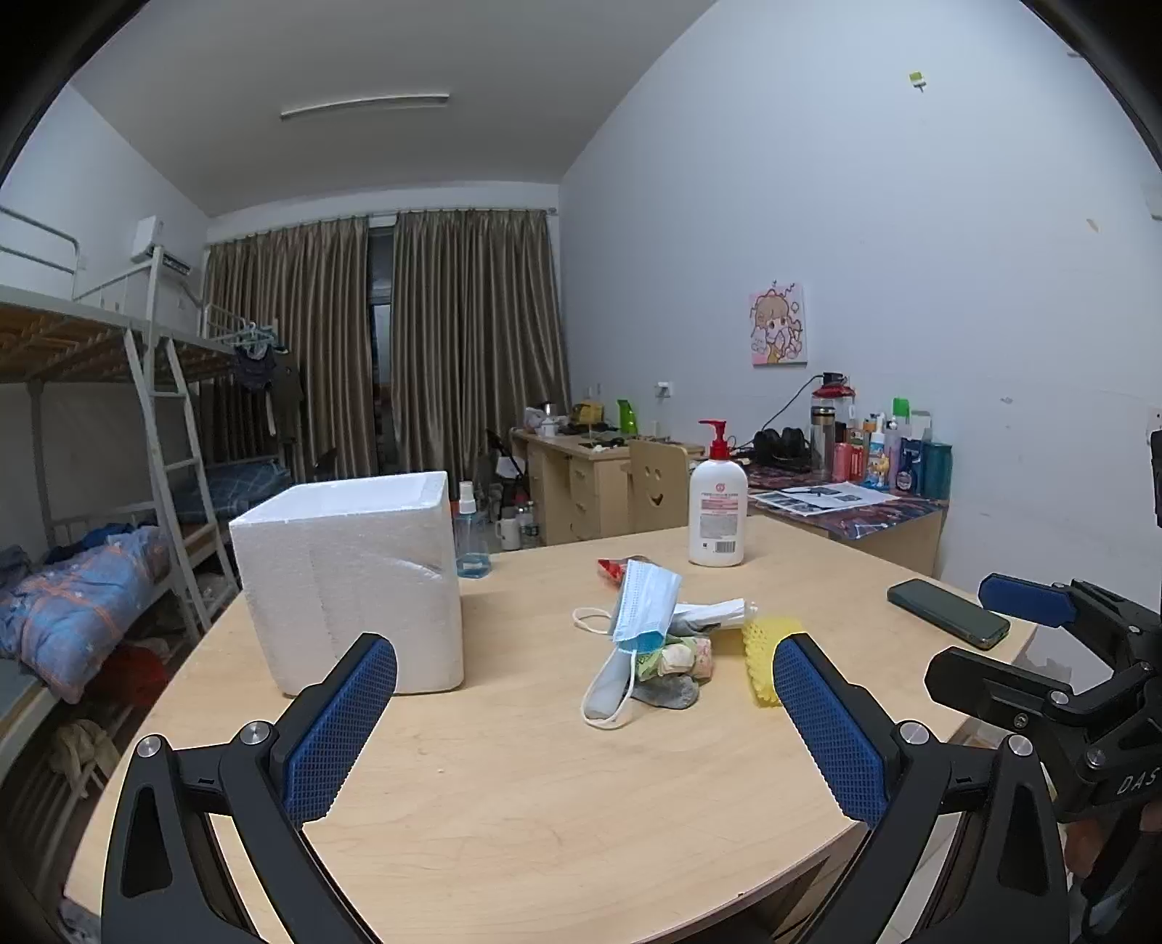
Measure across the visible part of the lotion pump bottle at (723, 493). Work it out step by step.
Real span ≈ 7.8 cm
Opposite edges: (689, 493), (747, 494)
Span in pixels = √((747 - 689)² + (494 - 493)²) = 58 px
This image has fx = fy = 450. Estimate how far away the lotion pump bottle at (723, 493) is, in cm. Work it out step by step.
Distance = focal length · real span / span in pixels = 450 · 7.8 / 58 = 60.5 cm
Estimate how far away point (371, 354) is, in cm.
327.9
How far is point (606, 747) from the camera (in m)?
0.276
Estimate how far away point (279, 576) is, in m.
0.278
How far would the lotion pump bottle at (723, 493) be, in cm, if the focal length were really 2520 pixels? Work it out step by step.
Distance = focal length · real span / span in pixels = 2520 · 7.8 / 58 = 338.9 cm
